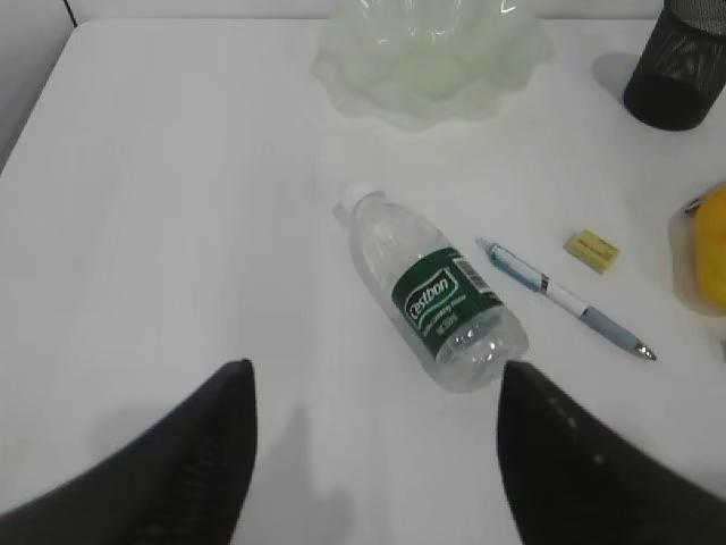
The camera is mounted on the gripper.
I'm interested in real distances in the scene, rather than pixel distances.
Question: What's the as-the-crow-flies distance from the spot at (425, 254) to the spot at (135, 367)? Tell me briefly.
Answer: Straight-line distance, the spot at (425, 254) to the spot at (135, 367): 8.3in.

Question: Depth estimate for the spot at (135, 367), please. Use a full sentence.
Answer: The spot at (135, 367) is at a depth of 15.0in.

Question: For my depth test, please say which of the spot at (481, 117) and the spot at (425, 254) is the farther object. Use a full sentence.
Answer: As for the spot at (481, 117) and the spot at (425, 254), the farther away is the spot at (481, 117).

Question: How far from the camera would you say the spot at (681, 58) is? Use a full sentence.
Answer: The camera sees the spot at (681, 58) at a depth of 19.3in.

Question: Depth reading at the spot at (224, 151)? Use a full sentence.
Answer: The spot at (224, 151) has a depth from the camera of 20.1in.

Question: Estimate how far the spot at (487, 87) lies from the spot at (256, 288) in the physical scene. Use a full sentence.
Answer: The spot at (256, 288) and the spot at (487, 87) are 10.4in apart.

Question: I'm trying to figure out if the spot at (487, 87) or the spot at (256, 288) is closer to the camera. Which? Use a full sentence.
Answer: Looking at the spot at (487, 87) and the spot at (256, 288), the camera sits closer to the spot at (256, 288).

